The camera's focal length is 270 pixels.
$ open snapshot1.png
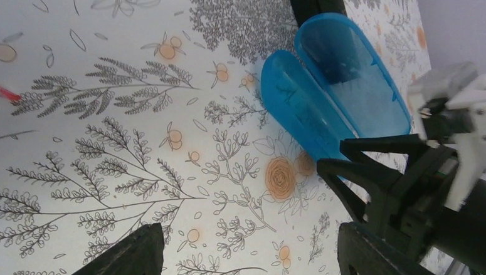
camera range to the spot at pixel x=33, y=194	13.6 cm
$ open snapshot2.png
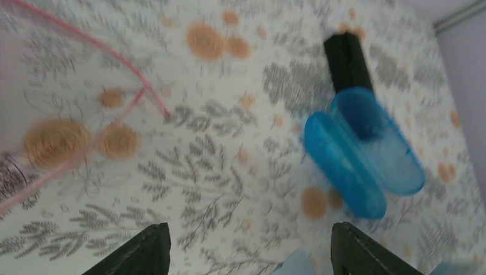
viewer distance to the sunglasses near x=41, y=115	19.9 cm
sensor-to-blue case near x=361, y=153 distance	34.2 cm
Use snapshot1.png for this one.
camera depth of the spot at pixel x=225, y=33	22.9 cm
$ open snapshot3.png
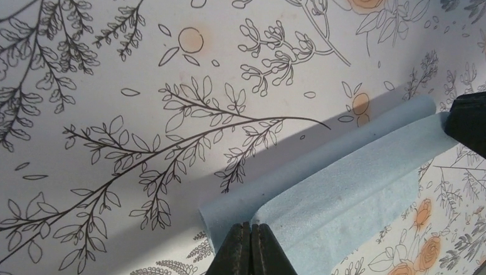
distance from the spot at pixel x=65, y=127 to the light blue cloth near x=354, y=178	11.5 cm
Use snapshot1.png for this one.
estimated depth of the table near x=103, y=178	15.8 cm
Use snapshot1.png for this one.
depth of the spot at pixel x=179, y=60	19.8 cm
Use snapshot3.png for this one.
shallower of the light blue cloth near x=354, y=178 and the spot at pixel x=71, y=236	The spot at pixel x=71, y=236
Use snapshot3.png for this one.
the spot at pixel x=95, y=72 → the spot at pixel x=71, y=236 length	5.3 cm
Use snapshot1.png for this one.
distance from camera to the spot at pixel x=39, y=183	13.9 cm
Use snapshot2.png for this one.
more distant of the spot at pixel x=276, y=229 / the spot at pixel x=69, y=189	The spot at pixel x=276, y=229
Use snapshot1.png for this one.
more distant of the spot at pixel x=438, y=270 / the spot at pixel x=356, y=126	The spot at pixel x=438, y=270
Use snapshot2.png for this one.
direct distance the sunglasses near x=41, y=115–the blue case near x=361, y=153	33.3 cm
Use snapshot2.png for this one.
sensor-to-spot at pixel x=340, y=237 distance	8.4 cm
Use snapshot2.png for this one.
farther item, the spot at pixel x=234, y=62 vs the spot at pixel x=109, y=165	The spot at pixel x=234, y=62
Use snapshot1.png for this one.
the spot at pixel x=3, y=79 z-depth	13.5 cm
